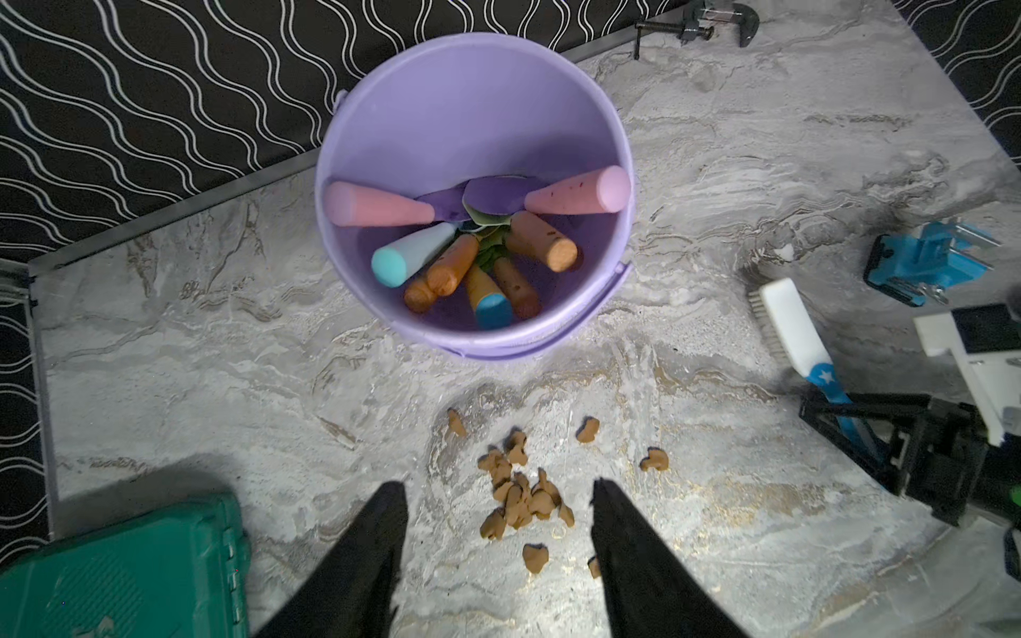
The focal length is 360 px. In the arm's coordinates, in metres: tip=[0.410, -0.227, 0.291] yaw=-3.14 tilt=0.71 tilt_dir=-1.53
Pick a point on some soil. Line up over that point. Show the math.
Soil: at (519, 497)
Spot straight below the gripper: (514, 424)
Error right in the picture: about 0.005 m
Error up in the picture: about -0.063 m
Picture right, in the arm's axes = (cos(yaw), sin(yaw)) = (cos(-3.14), sin(-3.14)) = (-1.000, -0.002)
Picture up, in the arm's axes = (-sin(yaw), cos(yaw)) = (0.002, -1.000)
Move = error right * picture right + error up * picture up = 0.005 * (-1.000, -0.002) + (-0.063) * (0.002, -1.000) = (-0.005, 0.063) m
Target = tip + move = (0.410, -0.227) + (-0.005, 0.063) = (0.405, -0.164) m
Length of the move = sqrt((-0.005)^2 + 0.063^2) = 0.063 m
Already lined up (within 0.02 m)? 0.063 >= 0.02, so no
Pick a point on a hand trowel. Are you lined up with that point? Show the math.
Hand trowel: at (580, 193)
Spot straight below the gripper: (514, 424)
Error right in the picture: about 0.046 m
Error up in the picture: about 0.143 m
Picture right, in the arm's axes = (cos(yaw), sin(yaw)) = (cos(-3.14), sin(-3.14)) = (-1.000, -0.002)
Picture up, in the arm's axes = (-sin(yaw), cos(yaw)) = (0.002, -1.000)
Move = error right * picture right + error up * picture up = 0.046 * (-1.000, -0.002) + 0.143 * (0.002, -1.000) = (-0.046, -0.143) m
Target = tip + move = (0.410, -0.227) + (-0.046, -0.143) = (0.364, -0.370) m
Length of the move = sqrt((-0.046)^2 + (-0.143)^2) = 0.150 m
Lined up (within 0.02 m)? 0.150 >= 0.02, so no
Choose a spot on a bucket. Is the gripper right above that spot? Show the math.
Bucket: at (469, 110)
Spot straight below the gripper: (514, 424)
Error right in the picture: about -0.033 m
Error up in the picture: about 0.243 m
Picture right, in the arm's axes = (cos(yaw), sin(yaw)) = (cos(-3.14), sin(-3.14)) = (-1.000, -0.002)
Picture up, in the arm's axes = (-sin(yaw), cos(yaw)) = (0.002, -1.000)
Move = error right * picture right + error up * picture up = -0.033 * (-1.000, -0.002) + 0.243 * (0.002, -1.000) = (0.033, -0.243) m
Target = tip + move = (0.410, -0.227) + (0.033, -0.243) = (0.443, -0.470) m
Length of the move = sqrt(0.033^2 + (-0.243)^2) = 0.245 m
Lined up (within 0.02 m)? 0.245 >= 0.02, so no
